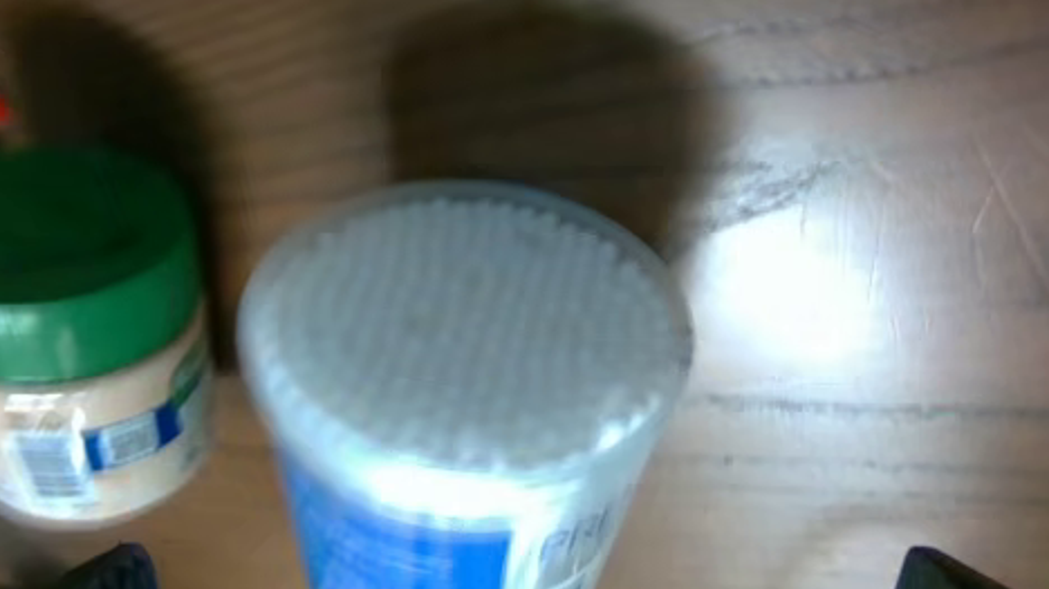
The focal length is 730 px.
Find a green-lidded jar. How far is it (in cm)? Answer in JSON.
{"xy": [34, 240], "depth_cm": 16.1}
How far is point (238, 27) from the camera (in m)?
0.16
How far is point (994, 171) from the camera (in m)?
0.13
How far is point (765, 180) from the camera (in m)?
0.14
